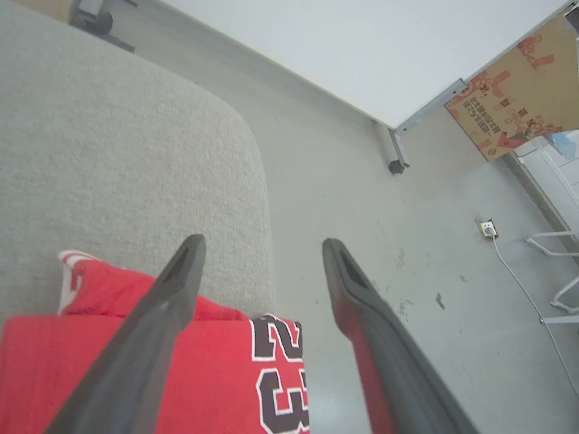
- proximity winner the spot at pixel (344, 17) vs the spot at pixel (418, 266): spot at pixel (344, 17)
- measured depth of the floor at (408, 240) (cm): 116
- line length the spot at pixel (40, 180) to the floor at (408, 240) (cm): 115
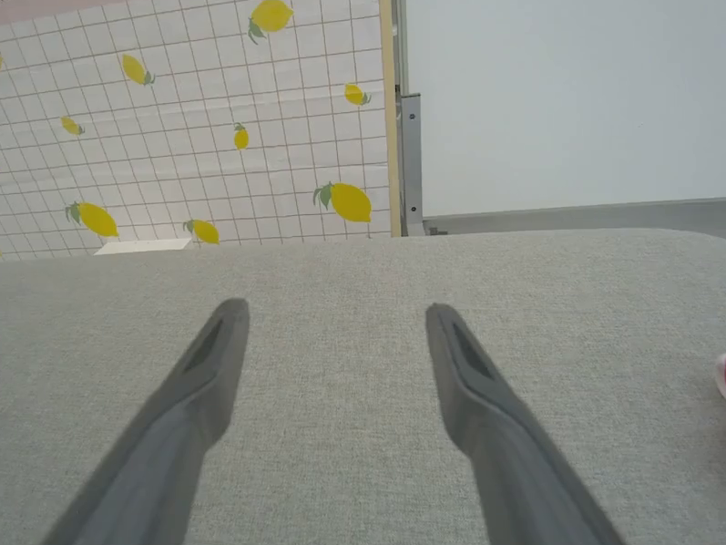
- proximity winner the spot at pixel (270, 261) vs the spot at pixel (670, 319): spot at pixel (670, 319)
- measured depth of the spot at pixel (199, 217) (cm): 98
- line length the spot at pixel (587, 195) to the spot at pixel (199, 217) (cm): 89
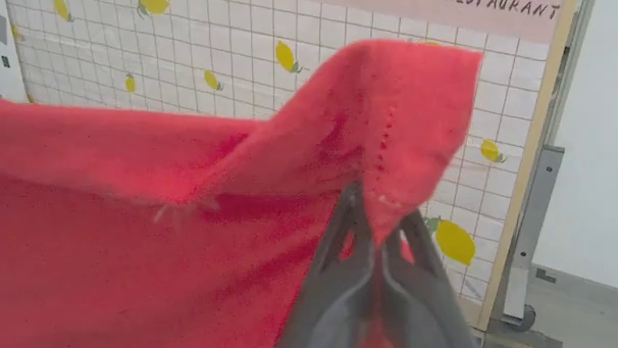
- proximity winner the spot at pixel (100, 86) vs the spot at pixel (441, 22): spot at pixel (441, 22)
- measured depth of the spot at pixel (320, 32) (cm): 90
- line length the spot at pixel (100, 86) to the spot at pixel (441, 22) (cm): 85
